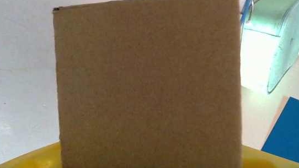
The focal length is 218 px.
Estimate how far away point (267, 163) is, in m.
0.066
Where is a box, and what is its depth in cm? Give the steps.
Position in the image: (148, 101)
Opposite edges: (58, 98), (240, 96)
Apparent span = sqrt((240 - 58)^2 + (98 - 96)^2) = 182 px
Real span ≈ 4.7 cm
Distance from the camera = focal length * real span / apparent span = 218 * 4.7 / 182 = 5.6 cm
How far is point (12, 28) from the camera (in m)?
0.193
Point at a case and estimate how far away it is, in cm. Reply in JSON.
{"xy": [280, 34], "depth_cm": 48.2}
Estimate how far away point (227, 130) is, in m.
0.054
